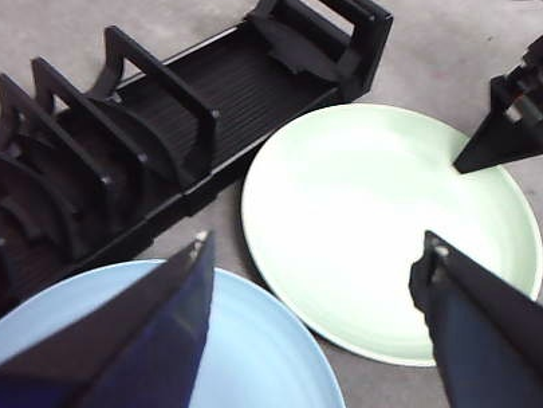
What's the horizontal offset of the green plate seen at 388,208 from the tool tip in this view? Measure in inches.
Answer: 1.9 right
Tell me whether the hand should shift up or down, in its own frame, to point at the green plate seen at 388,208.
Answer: down
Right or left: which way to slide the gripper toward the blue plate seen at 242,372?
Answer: left
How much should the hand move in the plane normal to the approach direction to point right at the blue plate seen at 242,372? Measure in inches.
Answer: 1.6 left, then 6.7 down
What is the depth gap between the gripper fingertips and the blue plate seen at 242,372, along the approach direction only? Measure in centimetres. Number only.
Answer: 15.2
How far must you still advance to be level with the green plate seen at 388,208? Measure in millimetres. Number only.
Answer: 270
